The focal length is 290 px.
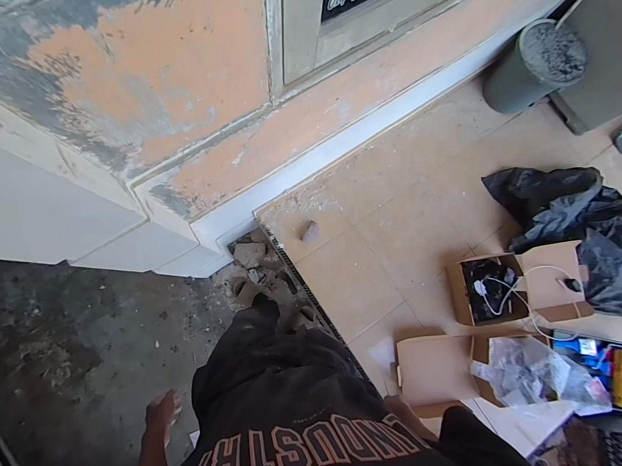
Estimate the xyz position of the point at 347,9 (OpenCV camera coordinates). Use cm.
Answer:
(6.5, -40.1, 51.4)

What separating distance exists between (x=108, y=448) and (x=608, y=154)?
2.847 metres

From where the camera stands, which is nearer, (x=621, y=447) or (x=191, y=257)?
(x=191, y=257)

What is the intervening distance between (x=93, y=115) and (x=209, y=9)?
7.84 inches

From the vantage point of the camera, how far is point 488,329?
1242mm

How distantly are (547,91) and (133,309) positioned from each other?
2090 millimetres

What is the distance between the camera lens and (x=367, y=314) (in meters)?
1.226

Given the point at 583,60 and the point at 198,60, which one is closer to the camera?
the point at 198,60

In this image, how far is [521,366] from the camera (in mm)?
1217

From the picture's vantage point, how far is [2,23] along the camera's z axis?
246 millimetres

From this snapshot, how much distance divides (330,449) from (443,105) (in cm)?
154.8

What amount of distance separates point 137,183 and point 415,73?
0.912m

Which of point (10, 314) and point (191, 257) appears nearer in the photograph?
point (191, 257)

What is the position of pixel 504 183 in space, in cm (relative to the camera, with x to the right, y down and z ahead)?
(90.2, -23.1, 133.6)

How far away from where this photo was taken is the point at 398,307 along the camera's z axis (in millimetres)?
1253

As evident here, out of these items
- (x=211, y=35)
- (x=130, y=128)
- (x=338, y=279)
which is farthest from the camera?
(x=338, y=279)

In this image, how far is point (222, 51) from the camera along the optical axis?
0.408m

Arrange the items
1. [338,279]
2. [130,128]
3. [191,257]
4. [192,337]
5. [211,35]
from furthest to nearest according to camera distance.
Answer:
[192,337], [338,279], [191,257], [130,128], [211,35]

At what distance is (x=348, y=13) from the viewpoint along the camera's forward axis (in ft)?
1.718

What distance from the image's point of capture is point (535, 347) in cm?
118.0

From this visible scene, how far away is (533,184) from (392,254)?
725 millimetres

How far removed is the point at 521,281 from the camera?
1243 millimetres

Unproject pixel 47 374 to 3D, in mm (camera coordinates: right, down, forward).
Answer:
(-1189, 639, 1293)
